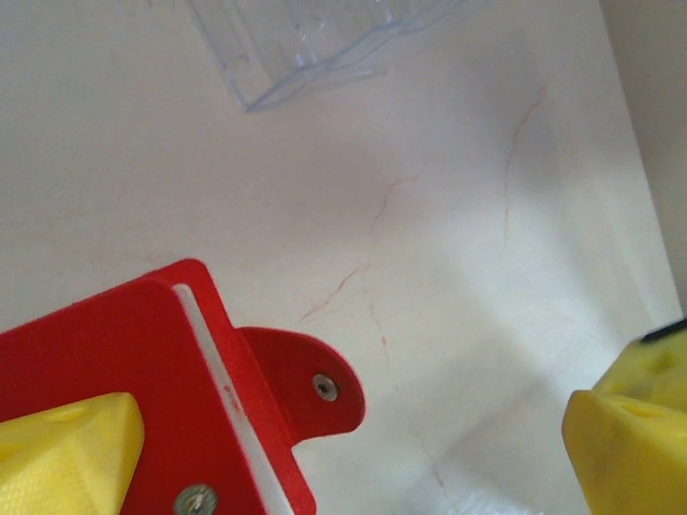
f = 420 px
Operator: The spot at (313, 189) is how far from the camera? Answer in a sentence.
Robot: The z-distance from the camera to the spot at (313, 189) is 7.3 inches.
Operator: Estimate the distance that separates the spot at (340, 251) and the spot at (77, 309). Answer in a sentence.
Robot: The spot at (340, 251) and the spot at (77, 309) sit about 4.2 inches from each other.
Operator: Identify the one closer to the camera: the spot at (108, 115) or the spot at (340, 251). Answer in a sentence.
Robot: The spot at (108, 115) and the spot at (340, 251) differ in depth, and the closer of them is the spot at (108, 115).
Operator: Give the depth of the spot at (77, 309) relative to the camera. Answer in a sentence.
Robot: The estimated depth of the spot at (77, 309) from the camera is 4.3 inches.
